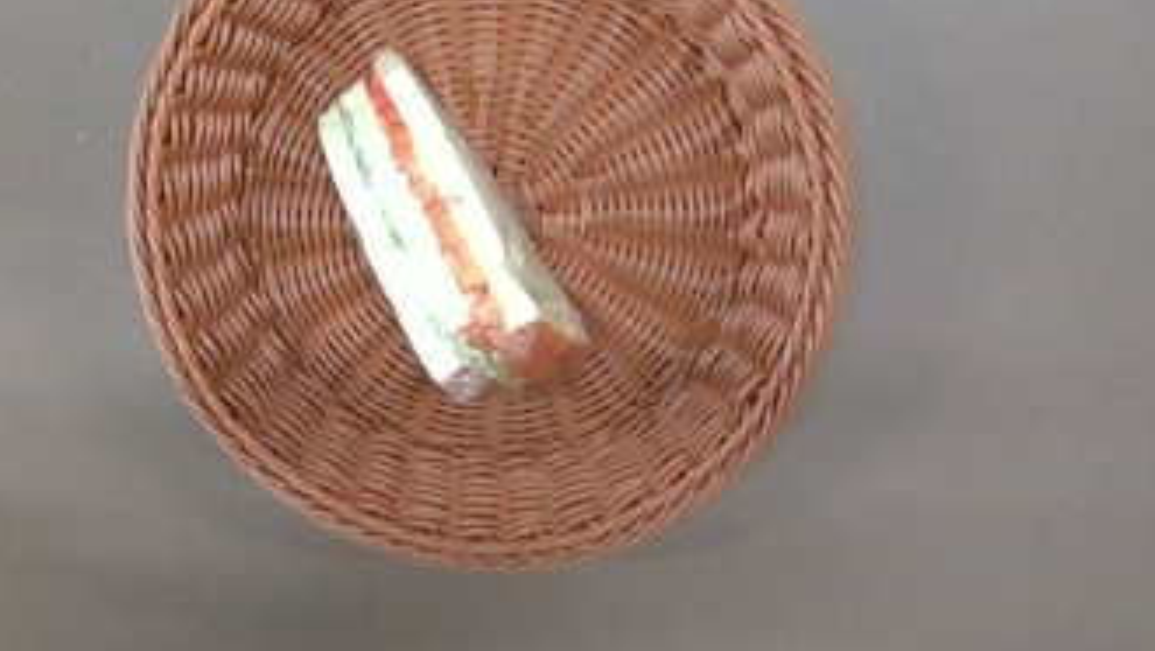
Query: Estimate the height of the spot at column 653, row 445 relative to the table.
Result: 28 millimeters
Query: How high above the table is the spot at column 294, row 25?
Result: 19 millimeters
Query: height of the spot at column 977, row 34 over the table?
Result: 0 millimeters
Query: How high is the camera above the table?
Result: 611 millimeters
